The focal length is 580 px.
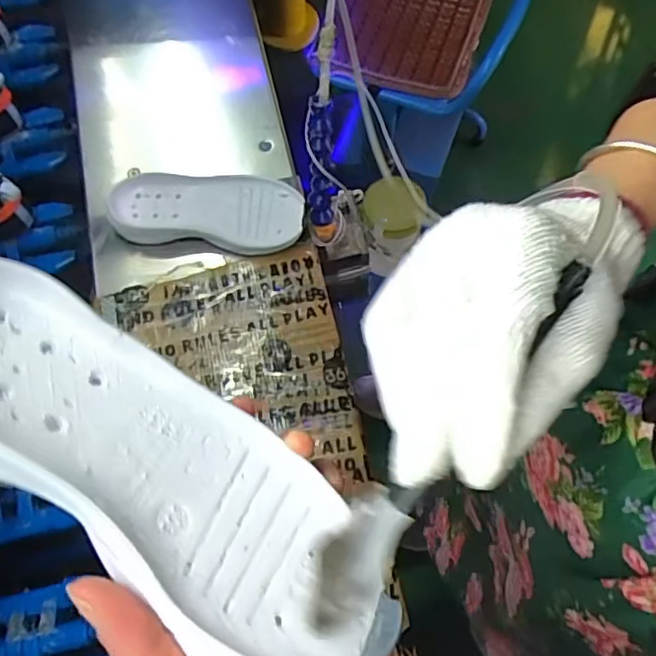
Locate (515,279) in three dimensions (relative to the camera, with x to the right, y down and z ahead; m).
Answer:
(0.065, -0.017, 0.201)

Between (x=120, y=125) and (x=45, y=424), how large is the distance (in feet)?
5.19

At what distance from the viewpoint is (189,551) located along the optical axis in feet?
0.71

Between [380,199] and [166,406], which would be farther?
[380,199]

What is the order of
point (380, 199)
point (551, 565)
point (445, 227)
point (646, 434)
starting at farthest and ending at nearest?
1. point (380, 199)
2. point (551, 565)
3. point (646, 434)
4. point (445, 227)

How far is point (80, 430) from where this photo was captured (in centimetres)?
21.5

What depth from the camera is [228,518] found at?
234mm

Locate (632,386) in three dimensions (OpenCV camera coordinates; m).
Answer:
(0.172, 0.033, 0.326)

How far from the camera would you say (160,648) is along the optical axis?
195 millimetres

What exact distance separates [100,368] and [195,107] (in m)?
1.61

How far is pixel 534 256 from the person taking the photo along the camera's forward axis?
0.665ft

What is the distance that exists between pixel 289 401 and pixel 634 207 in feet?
1.22

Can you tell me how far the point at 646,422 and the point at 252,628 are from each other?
0.23 m

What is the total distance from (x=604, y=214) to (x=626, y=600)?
0.21 meters

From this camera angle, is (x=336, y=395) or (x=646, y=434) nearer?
(x=646, y=434)

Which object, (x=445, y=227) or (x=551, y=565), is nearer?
(x=445, y=227)

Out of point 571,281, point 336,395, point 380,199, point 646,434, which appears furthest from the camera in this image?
point 380,199

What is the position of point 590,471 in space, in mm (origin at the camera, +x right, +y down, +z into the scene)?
(152, 83, 333)

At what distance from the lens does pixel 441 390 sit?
212mm

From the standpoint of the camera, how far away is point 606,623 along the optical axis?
0.34 m

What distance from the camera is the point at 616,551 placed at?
0.32 meters

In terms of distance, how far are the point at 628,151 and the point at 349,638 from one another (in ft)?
0.86

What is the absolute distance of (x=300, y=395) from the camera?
56.9 cm
